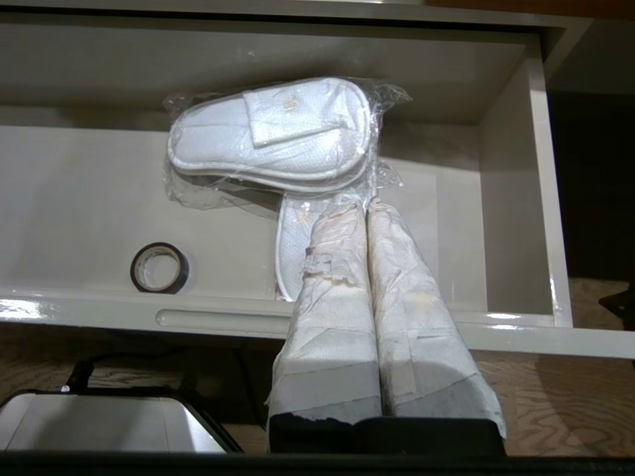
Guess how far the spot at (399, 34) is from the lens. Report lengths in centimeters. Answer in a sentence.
The camera is separated from the spot at (399, 34) by 40.0 cm.

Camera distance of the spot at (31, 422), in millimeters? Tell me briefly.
The spot at (31, 422) is at a depth of 594 mm.

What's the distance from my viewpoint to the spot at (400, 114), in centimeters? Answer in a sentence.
The distance from the camera to the spot at (400, 114) is 53.7 cm.

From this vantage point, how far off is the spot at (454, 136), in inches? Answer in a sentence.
Along the camera's viewing axis, the spot at (454, 136) is 21.4 in out.

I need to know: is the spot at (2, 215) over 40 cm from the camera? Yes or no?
Yes.

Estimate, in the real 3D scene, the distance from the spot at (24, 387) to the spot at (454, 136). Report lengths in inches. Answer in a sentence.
A straight line from the spot at (24, 387) to the spot at (454, 136) would be 36.3 in long.

